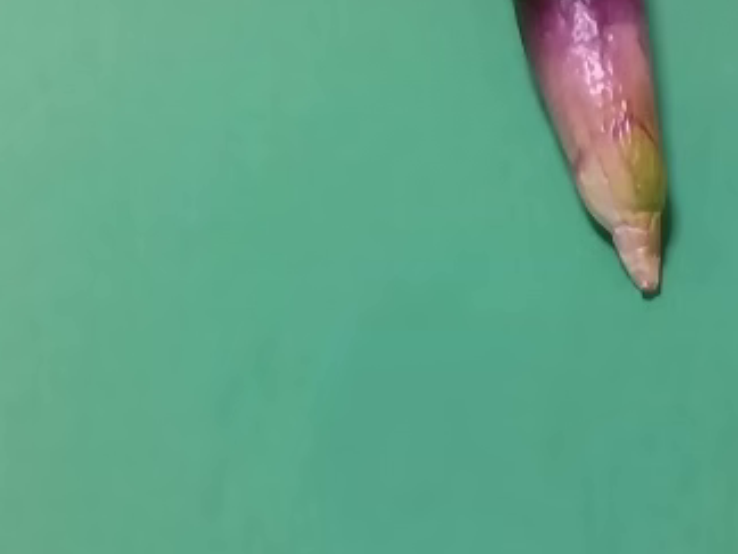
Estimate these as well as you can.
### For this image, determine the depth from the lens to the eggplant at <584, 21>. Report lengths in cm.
That's 40.8 centimetres.

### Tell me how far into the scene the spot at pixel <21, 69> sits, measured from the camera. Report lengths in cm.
Roughly 44.8 centimetres from the viewpoint.

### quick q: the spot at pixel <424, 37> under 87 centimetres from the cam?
Yes

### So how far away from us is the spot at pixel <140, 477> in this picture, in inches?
I'd say 14.8 inches.

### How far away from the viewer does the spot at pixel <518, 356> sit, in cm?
Somewhere near 39.5 centimetres.

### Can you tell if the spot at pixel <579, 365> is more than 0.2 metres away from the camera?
Yes

